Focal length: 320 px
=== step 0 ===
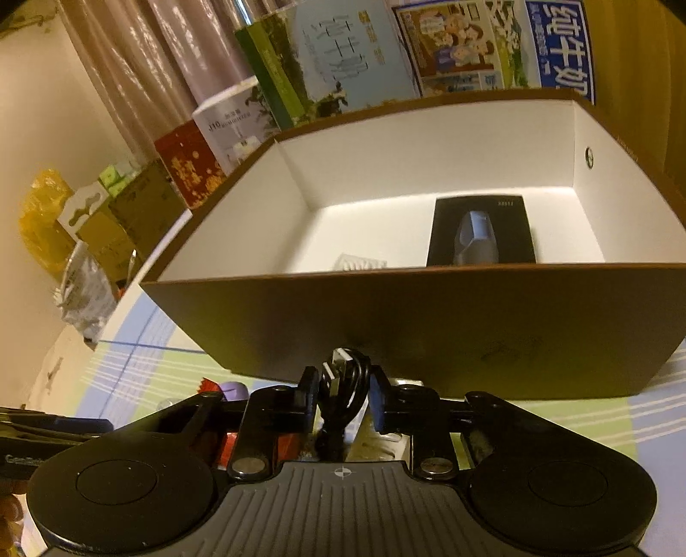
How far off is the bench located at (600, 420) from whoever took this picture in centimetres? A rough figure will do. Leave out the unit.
14
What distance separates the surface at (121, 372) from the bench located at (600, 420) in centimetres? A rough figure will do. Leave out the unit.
49
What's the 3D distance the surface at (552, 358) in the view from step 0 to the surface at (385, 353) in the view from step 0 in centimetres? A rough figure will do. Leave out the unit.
9
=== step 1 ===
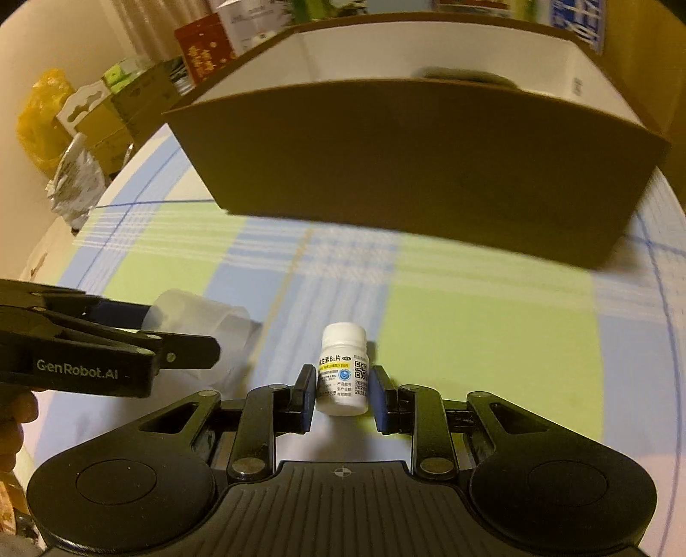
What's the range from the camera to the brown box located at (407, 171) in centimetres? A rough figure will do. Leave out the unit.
18
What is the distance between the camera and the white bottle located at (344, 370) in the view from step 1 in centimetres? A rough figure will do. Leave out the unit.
13
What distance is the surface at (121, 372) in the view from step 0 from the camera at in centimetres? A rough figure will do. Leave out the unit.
34
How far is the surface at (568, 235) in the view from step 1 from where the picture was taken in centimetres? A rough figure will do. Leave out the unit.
17
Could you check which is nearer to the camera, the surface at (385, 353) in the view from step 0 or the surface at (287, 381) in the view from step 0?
surface at (385, 353) in the view from step 0
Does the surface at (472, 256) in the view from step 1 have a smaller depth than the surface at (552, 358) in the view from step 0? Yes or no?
No.
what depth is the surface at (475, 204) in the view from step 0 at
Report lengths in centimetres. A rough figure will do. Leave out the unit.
25
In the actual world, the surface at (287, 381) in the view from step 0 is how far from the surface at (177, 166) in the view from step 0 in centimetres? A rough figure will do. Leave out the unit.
48
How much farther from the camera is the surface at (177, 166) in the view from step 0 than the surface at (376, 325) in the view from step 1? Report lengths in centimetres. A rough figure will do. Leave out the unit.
30
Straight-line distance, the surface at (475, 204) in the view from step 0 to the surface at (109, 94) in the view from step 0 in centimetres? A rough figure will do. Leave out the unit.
203
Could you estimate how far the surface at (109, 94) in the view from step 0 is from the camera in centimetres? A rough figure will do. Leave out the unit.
119
